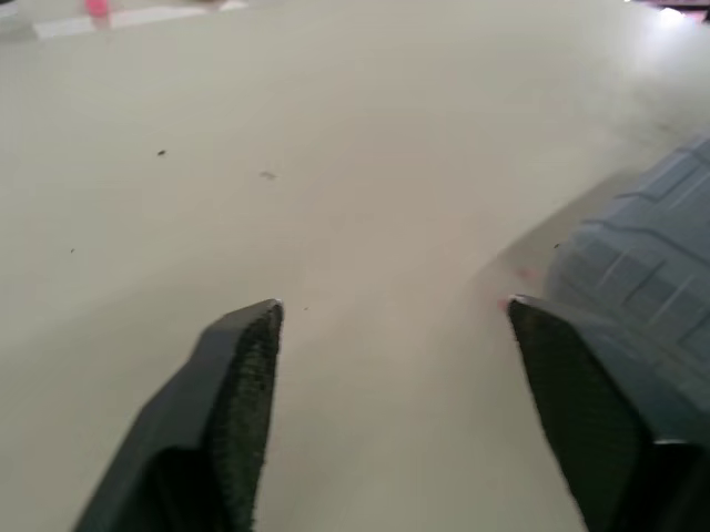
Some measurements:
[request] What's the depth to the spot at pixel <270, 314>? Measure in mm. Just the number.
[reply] 93
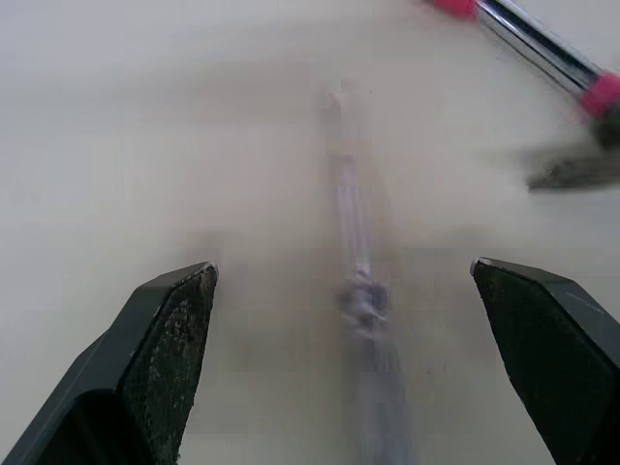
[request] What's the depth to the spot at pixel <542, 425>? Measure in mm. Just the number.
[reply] 73
